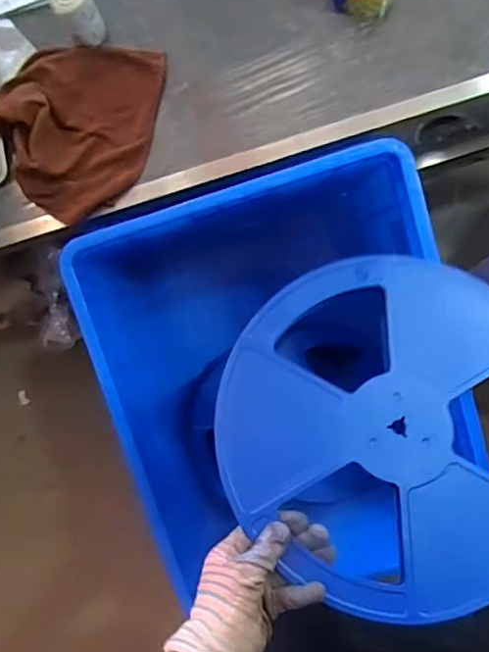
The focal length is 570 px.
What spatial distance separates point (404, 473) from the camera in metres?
0.49

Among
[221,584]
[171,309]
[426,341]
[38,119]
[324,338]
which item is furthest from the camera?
[171,309]

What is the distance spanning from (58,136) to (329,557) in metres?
0.66

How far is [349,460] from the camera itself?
49.8 cm

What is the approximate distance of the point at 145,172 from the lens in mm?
829

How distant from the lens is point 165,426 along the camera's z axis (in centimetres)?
100.8

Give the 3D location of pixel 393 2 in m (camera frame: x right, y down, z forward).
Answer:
(0.210, -0.452, 0.845)

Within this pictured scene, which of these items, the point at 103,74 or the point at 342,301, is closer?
the point at 103,74

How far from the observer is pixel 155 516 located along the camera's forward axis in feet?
2.69

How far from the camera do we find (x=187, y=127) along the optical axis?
32.68 inches

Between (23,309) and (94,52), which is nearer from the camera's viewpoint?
(94,52)

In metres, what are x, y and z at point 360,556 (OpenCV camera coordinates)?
(0.199, 0.396, 0.948)

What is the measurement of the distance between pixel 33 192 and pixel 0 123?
9.5 centimetres

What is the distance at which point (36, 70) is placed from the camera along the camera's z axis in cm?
81.4

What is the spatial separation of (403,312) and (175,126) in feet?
1.51

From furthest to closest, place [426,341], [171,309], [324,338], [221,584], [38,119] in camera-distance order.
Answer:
[171,309]
[324,338]
[38,119]
[426,341]
[221,584]

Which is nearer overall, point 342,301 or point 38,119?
point 38,119

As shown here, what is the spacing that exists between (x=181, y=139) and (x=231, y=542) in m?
0.57

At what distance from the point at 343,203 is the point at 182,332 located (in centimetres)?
42.4

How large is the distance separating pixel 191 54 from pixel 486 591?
751mm

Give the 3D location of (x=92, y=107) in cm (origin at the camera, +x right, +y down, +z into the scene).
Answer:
(-21.6, -30.8, 84.9)

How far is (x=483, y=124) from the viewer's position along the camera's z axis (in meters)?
1.26

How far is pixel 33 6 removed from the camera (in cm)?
89.4
